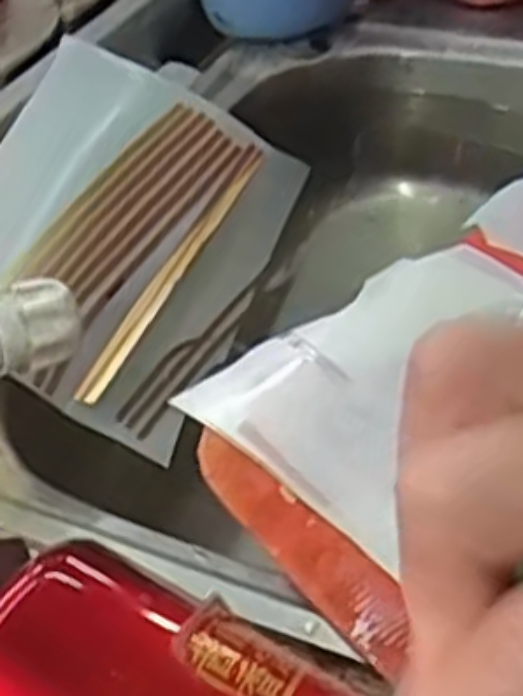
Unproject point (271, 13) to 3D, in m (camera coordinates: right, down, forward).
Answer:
(0.006, -0.218, 0.719)

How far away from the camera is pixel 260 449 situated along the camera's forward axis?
44.6 cm

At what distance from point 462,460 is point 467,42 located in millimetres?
594

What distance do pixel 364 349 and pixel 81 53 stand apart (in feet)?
0.935

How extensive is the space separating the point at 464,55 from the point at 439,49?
0.017m

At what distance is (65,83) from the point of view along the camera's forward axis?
2.107ft

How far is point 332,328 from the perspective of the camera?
1.655ft

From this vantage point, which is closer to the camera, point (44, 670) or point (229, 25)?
point (44, 670)

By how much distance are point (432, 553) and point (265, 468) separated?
0.872 feet

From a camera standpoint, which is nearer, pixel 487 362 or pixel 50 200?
pixel 487 362

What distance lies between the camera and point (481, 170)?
2.468 feet

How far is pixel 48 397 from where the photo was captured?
52.9 cm

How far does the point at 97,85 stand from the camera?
654mm

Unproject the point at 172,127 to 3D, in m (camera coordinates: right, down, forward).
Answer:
(-0.054, -0.134, 0.661)

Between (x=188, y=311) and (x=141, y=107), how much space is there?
12.7cm

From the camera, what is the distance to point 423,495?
0.176m

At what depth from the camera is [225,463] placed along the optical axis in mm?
449

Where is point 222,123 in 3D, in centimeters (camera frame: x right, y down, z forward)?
(-2.5, -13.8, 67.4)

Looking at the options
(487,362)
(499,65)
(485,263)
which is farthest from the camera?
(499,65)

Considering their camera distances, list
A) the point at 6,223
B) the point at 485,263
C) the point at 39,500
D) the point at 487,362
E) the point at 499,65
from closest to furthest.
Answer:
the point at 487,362, the point at 39,500, the point at 485,263, the point at 6,223, the point at 499,65

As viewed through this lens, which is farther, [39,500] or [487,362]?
[39,500]

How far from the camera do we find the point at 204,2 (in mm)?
722

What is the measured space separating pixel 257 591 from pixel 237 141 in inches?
13.93
